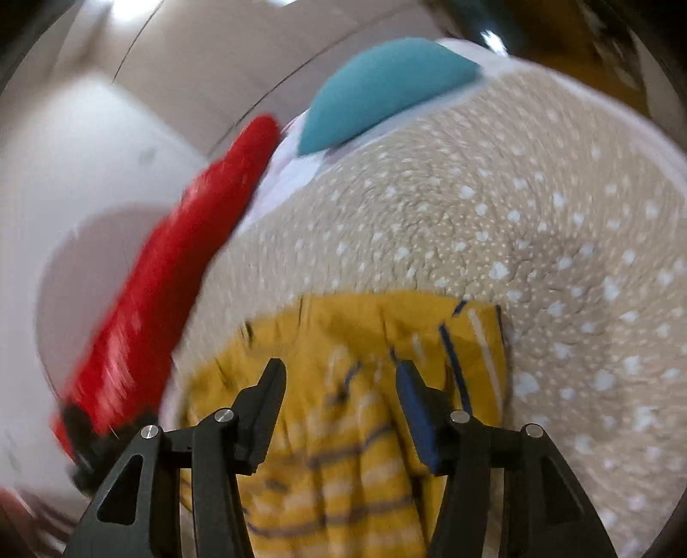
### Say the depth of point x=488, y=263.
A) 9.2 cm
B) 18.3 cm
B

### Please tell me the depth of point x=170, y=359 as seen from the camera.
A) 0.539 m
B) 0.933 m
A

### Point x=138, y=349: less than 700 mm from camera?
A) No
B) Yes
B

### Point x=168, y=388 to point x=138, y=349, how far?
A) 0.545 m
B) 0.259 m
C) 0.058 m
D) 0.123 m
D

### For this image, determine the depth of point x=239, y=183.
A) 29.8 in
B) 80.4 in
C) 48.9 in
A

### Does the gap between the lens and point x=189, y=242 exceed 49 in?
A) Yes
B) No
B

